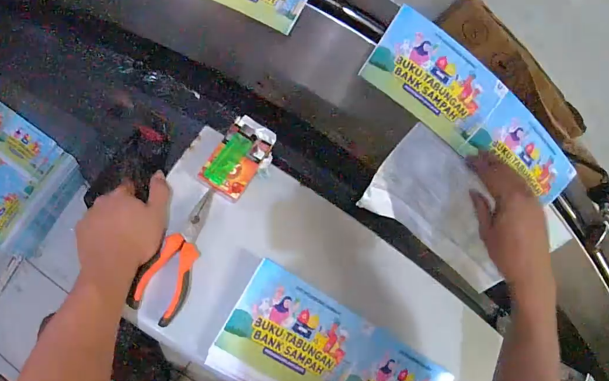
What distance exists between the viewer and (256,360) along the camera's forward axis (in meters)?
0.348

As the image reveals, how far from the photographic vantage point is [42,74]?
77.9 cm

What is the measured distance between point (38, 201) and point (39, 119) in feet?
0.753

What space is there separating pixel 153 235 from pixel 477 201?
13.92 inches

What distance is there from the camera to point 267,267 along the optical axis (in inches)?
14.93

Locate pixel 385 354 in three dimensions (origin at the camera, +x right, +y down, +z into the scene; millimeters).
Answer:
(105, 187, 391)

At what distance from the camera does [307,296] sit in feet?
1.259

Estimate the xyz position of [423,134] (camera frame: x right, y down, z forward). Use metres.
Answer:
(0.155, -0.074, 0.442)

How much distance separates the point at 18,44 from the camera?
746 mm

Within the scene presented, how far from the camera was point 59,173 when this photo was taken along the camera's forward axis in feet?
2.651

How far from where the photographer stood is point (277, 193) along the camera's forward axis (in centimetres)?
43.1

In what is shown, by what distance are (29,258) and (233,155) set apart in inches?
32.46

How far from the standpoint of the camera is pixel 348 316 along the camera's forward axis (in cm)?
38.9

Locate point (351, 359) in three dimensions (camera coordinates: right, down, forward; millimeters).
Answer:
(61, 188, 378)

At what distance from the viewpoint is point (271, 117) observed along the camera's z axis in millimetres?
631
